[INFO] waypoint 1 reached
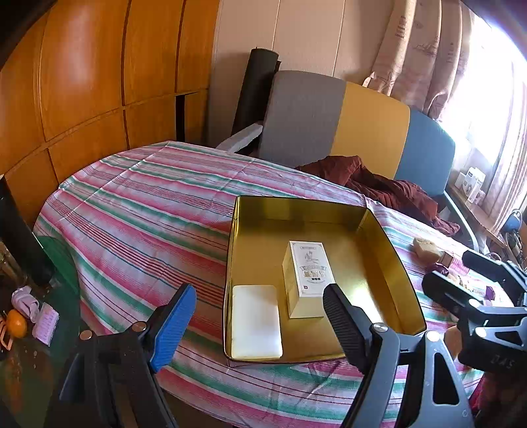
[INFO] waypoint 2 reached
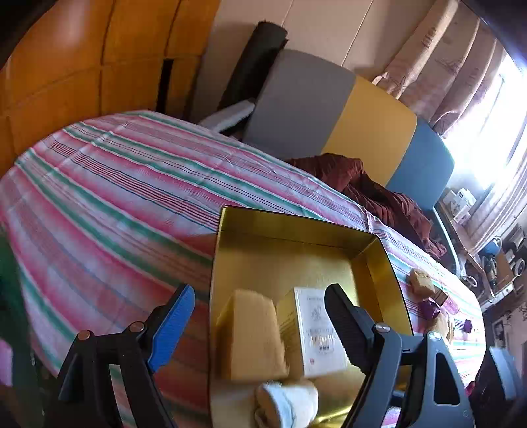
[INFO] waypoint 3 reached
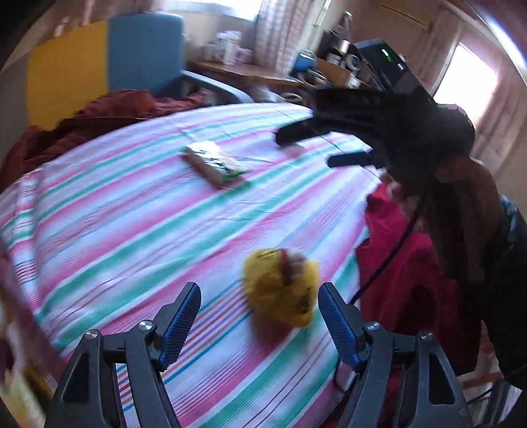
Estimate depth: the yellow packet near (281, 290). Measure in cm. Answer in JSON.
{"result_cm": 15.8}
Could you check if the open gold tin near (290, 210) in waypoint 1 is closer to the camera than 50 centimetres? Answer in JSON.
{"result": true}
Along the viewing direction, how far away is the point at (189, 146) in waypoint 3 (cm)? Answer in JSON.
{"result_cm": 28.7}
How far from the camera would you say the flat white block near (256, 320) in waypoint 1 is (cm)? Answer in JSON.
{"result_cm": 22.2}
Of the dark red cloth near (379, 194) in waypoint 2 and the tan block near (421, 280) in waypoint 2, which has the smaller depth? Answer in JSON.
{"result": "tan block"}
